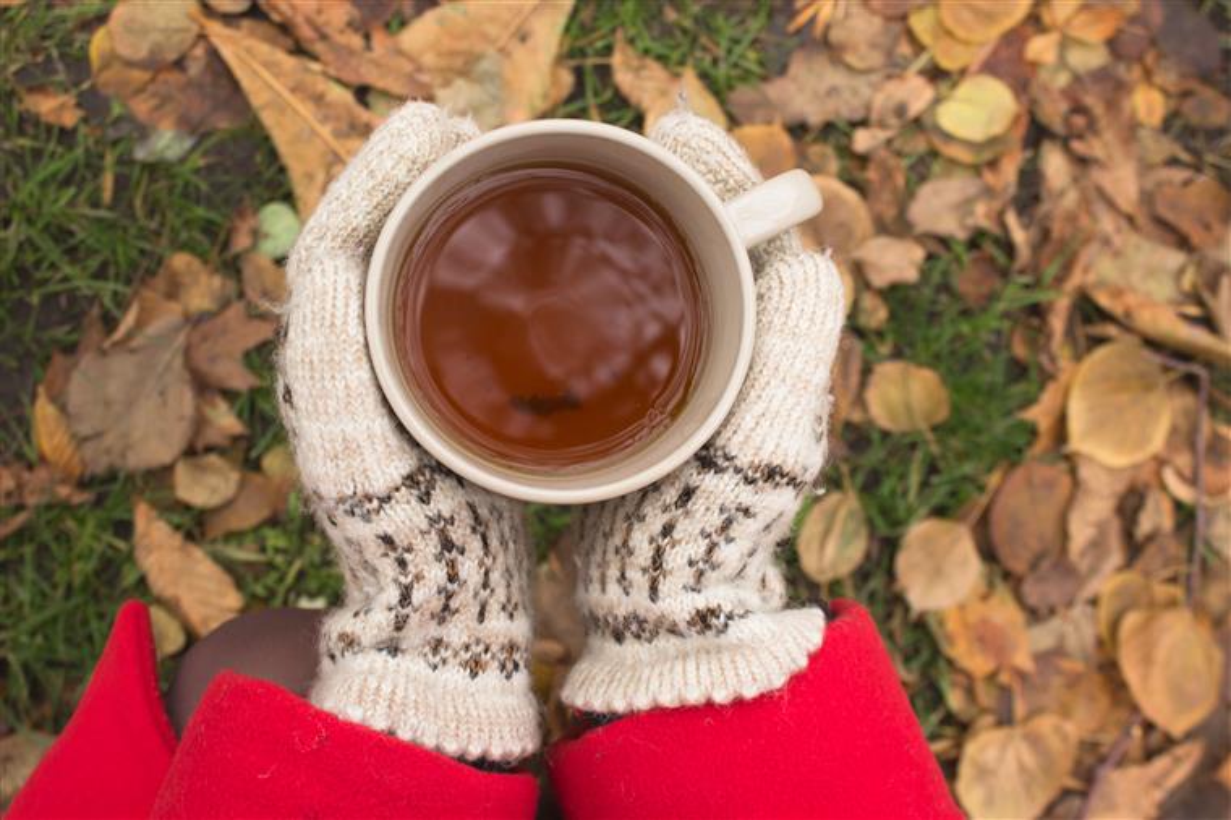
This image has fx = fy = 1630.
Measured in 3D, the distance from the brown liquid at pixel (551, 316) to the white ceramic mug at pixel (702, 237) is 6.1 centimeters.
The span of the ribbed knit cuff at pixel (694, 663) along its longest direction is 8.3 centimeters.
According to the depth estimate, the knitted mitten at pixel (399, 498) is 49.7 centimeters from the camera.
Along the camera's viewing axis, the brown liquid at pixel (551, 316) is 51.3 centimeters out.
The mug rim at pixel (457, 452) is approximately 10.7 centimeters in width.
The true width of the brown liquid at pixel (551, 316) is 9.3 centimeters.
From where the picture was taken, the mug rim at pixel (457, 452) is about 45.9 centimeters away.
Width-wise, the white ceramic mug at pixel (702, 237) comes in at 13.5 centimeters.
